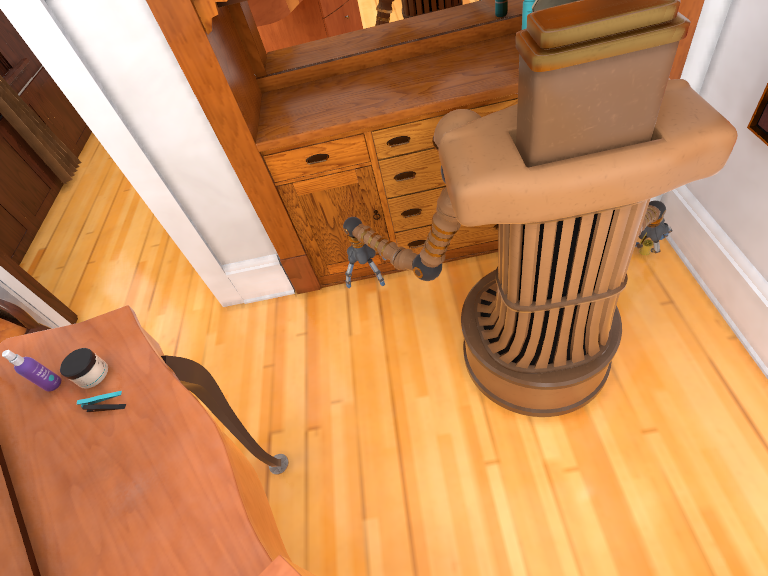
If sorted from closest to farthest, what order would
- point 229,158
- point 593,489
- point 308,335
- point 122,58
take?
point 122,58, point 593,489, point 229,158, point 308,335

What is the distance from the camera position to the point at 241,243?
87.98 inches

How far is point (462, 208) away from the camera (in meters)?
1.08

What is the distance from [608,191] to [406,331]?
4.319ft

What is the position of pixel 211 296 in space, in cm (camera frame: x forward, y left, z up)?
(260.9, 96.2, -4.7)

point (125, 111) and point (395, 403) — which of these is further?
point (395, 403)

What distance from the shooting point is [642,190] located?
3.448 ft

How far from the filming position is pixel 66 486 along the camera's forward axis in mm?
1020

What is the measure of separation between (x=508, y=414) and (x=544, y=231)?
0.98 metres

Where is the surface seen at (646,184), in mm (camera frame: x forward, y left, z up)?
(1039, -583, 230)

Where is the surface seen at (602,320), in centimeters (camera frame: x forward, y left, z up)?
(150.5, -70.3, -10.5)

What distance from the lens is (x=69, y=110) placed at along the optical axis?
3.94 m

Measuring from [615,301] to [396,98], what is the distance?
1.09 metres

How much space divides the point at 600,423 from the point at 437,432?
62.5 centimetres

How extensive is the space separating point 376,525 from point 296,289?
1.23 metres

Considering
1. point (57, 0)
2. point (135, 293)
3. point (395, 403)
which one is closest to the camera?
point (57, 0)

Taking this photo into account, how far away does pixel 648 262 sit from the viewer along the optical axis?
2.22 metres

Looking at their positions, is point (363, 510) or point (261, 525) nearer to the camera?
point (261, 525)

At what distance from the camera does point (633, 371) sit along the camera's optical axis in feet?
6.24

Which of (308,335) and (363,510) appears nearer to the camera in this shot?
(363,510)

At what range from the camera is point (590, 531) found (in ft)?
5.18

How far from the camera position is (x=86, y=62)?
1.55 metres

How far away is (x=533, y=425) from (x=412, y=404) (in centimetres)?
49.1
